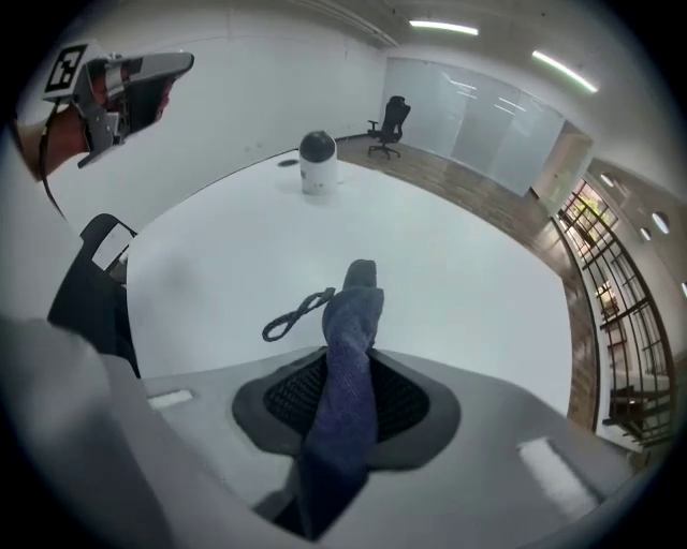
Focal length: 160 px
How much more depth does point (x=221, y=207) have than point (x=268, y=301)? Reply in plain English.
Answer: by 9.6 cm
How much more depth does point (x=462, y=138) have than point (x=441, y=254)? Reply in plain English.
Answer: by 224.2 cm
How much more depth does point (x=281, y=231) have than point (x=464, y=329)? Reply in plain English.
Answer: by 6.9 cm
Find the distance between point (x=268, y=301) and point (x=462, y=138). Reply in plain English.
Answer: They're about 443.4 cm apart.
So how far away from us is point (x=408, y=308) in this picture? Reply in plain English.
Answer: Point (x=408, y=308) sits about 15.5 cm away.
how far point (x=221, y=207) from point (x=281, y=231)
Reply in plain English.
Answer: ~16.3 cm
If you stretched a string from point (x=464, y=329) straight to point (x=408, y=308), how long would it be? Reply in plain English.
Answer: Just about 6.5 cm.
